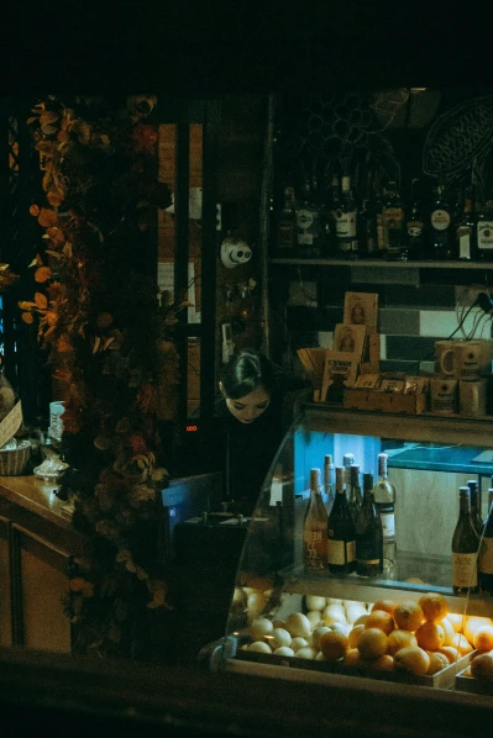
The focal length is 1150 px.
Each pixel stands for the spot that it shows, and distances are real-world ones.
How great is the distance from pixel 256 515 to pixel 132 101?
1.67 meters

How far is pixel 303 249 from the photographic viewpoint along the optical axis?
18.7 feet

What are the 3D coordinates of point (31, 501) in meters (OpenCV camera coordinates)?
(-0.91, 0.56, 4.87)

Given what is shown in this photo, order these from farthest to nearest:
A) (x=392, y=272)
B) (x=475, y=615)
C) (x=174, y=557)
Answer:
(x=392, y=272), (x=174, y=557), (x=475, y=615)

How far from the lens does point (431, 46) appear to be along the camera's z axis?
167cm

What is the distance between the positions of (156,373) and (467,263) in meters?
1.58

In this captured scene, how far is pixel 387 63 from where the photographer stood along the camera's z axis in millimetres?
1710

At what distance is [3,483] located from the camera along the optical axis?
5229mm

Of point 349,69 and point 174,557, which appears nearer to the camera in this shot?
point 349,69

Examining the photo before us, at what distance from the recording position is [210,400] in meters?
5.27

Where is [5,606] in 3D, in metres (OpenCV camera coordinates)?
(-1.10, 1.08, 5.22)

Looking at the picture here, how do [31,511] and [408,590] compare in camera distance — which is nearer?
[408,590]

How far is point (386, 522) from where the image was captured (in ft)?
12.0

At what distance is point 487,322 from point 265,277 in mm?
1207

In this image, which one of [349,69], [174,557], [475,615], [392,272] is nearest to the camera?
[349,69]

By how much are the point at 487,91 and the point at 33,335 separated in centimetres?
258

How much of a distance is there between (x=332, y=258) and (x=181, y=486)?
60.5 inches

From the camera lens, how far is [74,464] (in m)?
4.49

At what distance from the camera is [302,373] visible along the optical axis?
5.90 m

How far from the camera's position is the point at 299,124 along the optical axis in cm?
608

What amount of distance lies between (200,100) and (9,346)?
1851 millimetres

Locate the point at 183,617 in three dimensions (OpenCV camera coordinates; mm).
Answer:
(-247, 975, 4494)

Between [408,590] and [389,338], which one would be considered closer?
[408,590]
